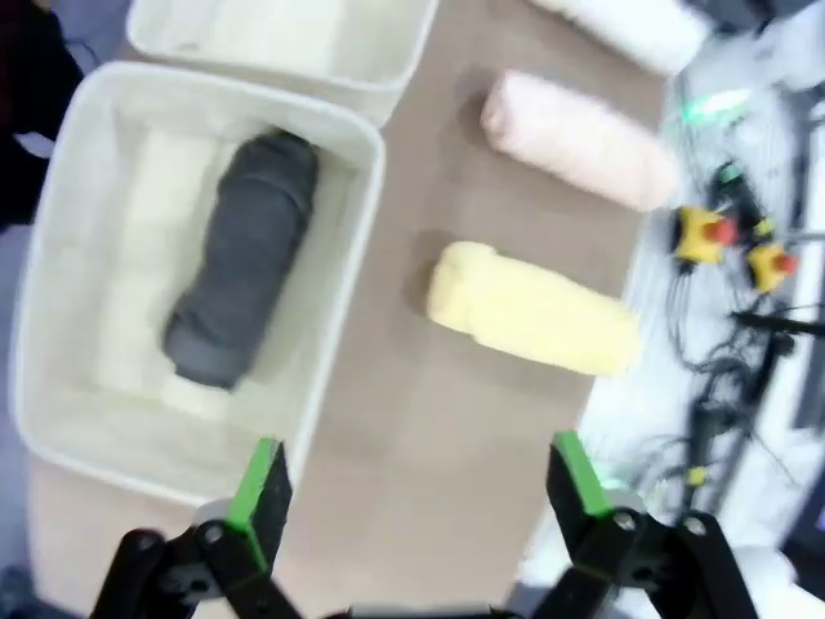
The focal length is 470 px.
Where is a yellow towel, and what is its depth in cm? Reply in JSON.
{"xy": [522, 310], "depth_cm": 39.5}
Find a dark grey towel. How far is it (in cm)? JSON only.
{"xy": [215, 328], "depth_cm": 32.6}
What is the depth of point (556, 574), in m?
0.687
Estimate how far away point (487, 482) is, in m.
0.486
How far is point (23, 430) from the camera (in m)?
0.244
